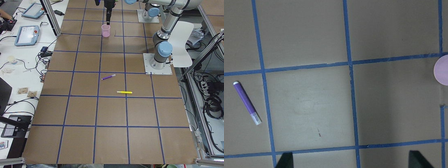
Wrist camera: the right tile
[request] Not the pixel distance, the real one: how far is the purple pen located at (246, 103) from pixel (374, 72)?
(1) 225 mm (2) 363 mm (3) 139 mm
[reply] (2)
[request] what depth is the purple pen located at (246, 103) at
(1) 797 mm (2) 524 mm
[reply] (2)
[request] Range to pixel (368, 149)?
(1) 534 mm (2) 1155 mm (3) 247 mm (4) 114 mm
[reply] (1)
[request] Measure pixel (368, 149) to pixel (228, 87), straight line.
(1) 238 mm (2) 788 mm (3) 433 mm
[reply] (3)
